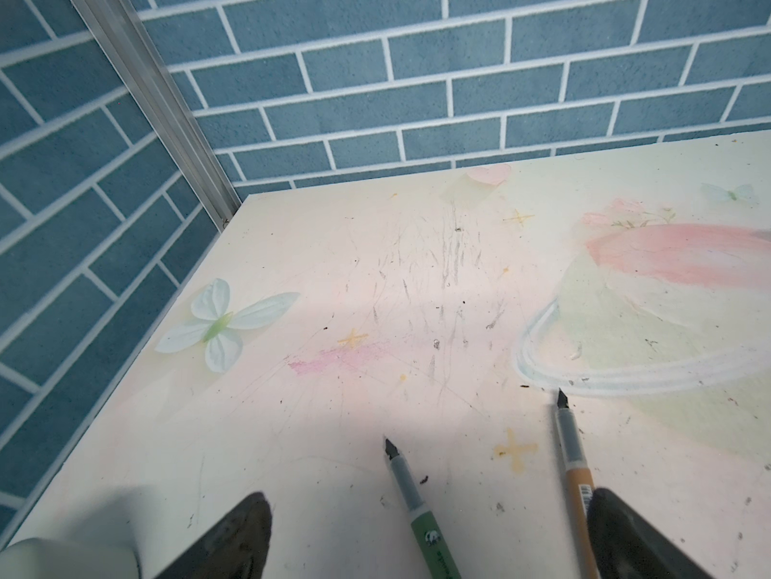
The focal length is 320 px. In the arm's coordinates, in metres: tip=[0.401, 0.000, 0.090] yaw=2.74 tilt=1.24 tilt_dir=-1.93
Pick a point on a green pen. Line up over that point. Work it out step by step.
Green pen: pixel (427, 530)
Going straight down, the gripper lands at: (440, 558)
Offset right in the image: about -0.006 m
Offset up in the image: about 0.011 m
Image right, in the arm's axes = (cos(yaw), sin(yaw)) = (cos(2.74), sin(2.74)) = (-0.920, 0.391)
Image up, in the arm's axes = (-sin(yaw), cos(yaw)) = (-0.391, -0.920)
Move = offset right * image right + offset up * image up = -0.006 * (-0.920, 0.391) + 0.011 * (-0.391, -0.920) = (0.001, -0.012) m
Goal = tip + move = (0.401, 0.000) + (0.001, -0.012) = (0.402, -0.012) m
Distance to move = sqrt(0.001^2 + (-0.012)^2) = 0.012 m
Lined up before moving (within 0.02 m)? 0.012 < 0.02, so yes
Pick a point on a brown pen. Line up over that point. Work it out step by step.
Brown pen: pixel (574, 476)
Going straight down, the gripper lands at: (440, 558)
Offset right in the image: about 0.068 m
Offset up in the image: about 0.029 m
Image right, in the arm's axes = (cos(yaw), sin(yaw)) = (cos(2.74), sin(2.74)) = (-0.920, 0.391)
Image up, in the arm's axes = (-sin(yaw), cos(yaw)) = (-0.391, -0.920)
Move = offset right * image right + offset up * image up = 0.068 * (-0.920, 0.391) + 0.029 * (-0.391, -0.920) = (-0.074, 0.000) m
Goal = tip + move = (0.401, 0.000) + (-0.074, 0.000) = (0.327, 0.000) m
Distance to move = sqrt((-0.074)^2 + 0.000^2) = 0.074 m
Lined up before moving (within 0.02 m)? 0.074 >= 0.02, so no
